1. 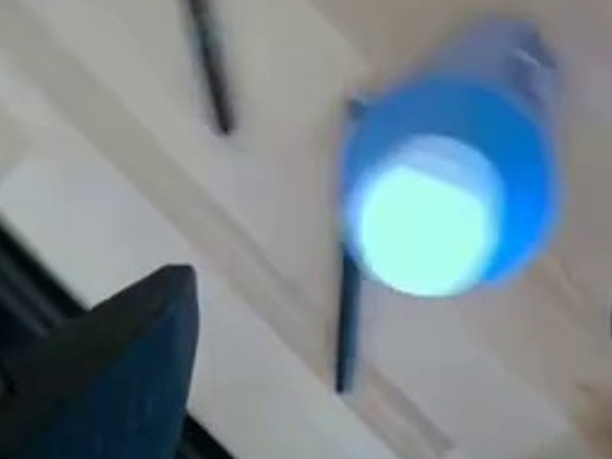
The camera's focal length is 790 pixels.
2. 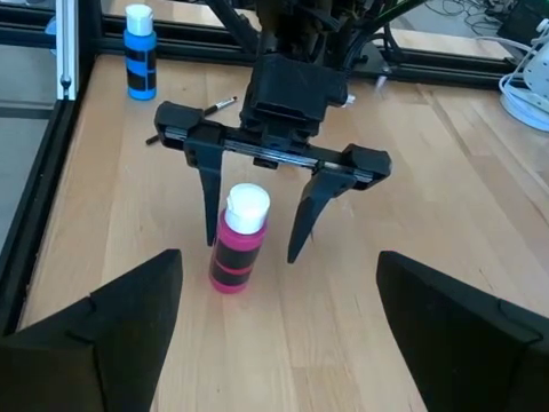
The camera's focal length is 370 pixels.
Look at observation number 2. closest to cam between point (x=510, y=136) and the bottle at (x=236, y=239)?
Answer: Closer: the bottle at (x=236, y=239)
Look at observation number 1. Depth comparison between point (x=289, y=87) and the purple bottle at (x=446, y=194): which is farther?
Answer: Farther: point (x=289, y=87)
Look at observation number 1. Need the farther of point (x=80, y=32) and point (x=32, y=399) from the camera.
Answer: Farther: point (x=80, y=32)
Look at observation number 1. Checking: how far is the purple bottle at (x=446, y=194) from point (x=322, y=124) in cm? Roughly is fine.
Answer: They're about 18 cm apart.
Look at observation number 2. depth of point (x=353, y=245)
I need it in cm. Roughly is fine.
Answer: Roughly 36 cm from the viewpoint.
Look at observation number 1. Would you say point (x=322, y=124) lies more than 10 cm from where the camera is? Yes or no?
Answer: Yes
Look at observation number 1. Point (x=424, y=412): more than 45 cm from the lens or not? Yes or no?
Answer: No
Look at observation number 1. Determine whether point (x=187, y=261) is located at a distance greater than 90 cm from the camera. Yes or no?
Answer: No
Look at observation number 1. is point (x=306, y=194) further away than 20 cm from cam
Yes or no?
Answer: Yes
